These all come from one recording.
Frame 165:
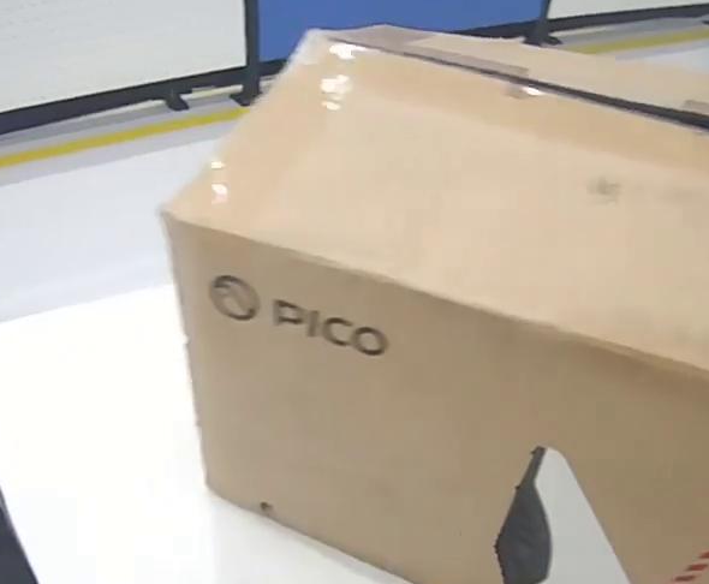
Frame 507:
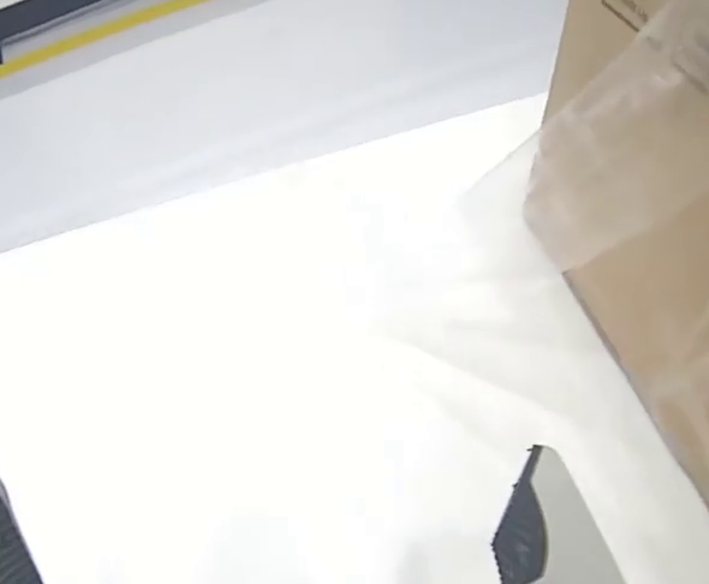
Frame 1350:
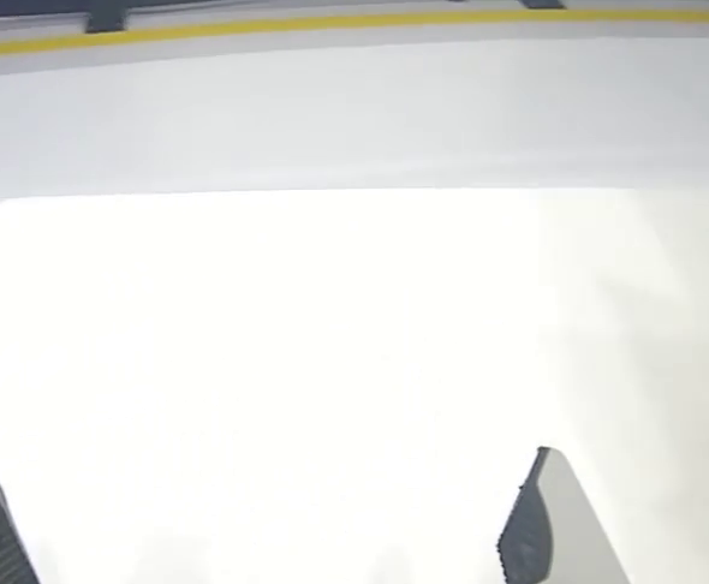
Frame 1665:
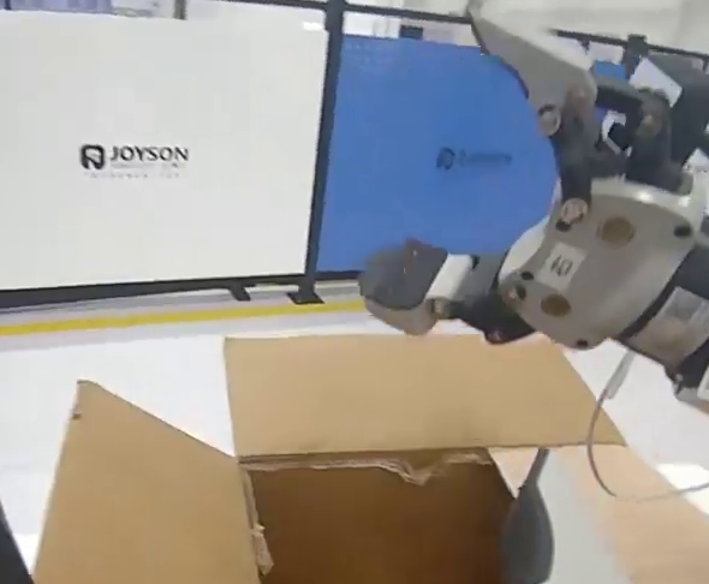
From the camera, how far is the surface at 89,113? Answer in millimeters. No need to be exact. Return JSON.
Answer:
{"result_mm": 2053}
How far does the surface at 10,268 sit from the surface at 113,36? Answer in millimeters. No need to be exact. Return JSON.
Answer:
{"result_mm": 903}
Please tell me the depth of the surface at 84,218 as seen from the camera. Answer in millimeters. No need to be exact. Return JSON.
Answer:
{"result_mm": 2159}
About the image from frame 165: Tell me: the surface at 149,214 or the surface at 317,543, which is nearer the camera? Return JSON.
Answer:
{"result": "surface at 317,543"}
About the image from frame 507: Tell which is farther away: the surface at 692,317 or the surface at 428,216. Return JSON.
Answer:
{"result": "surface at 428,216"}
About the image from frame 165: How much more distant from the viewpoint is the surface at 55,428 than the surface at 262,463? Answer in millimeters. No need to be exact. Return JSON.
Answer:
{"result_mm": 65}
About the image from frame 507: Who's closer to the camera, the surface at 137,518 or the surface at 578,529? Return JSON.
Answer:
{"result": "surface at 578,529"}
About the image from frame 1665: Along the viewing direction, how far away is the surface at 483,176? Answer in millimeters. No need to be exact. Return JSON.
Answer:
{"result_mm": 2888}
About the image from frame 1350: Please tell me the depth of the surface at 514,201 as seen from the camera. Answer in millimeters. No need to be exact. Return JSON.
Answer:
{"result_mm": 333}
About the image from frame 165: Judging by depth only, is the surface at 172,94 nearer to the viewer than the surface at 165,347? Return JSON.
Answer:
{"result": false}
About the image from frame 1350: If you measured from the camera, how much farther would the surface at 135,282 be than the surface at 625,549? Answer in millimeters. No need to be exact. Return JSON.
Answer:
{"result_mm": 67}
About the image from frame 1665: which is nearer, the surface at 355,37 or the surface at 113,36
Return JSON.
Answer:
{"result": "surface at 113,36"}
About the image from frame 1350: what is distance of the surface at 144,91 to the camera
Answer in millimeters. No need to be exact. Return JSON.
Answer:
{"result_mm": 1657}
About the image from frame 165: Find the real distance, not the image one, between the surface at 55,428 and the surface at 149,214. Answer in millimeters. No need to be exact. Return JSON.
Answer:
{"result_mm": 1493}
